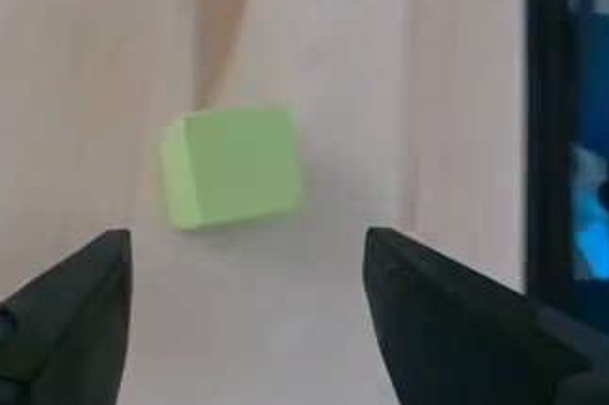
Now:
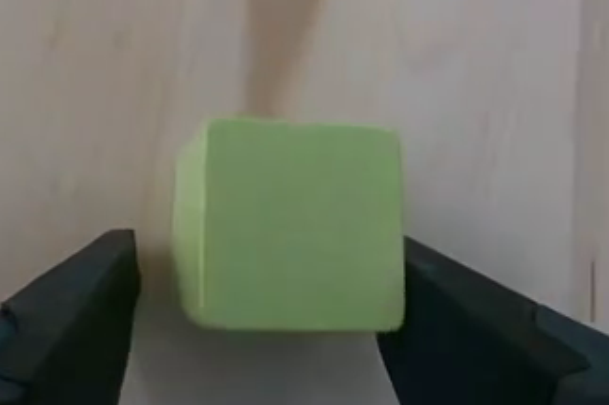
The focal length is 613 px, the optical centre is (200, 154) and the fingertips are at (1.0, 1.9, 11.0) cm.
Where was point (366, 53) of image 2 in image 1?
[274, 54]
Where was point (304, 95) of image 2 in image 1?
[235, 84]
